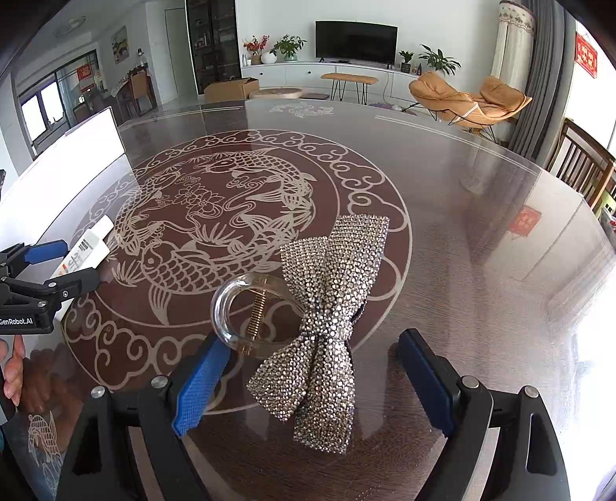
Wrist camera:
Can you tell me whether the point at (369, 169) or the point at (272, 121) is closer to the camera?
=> The point at (369, 169)
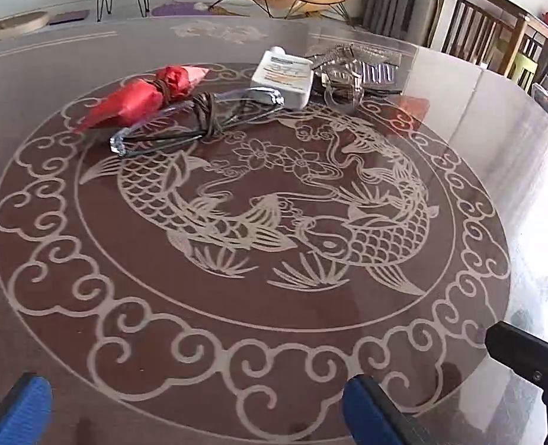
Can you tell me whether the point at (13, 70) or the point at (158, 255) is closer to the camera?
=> The point at (158, 255)
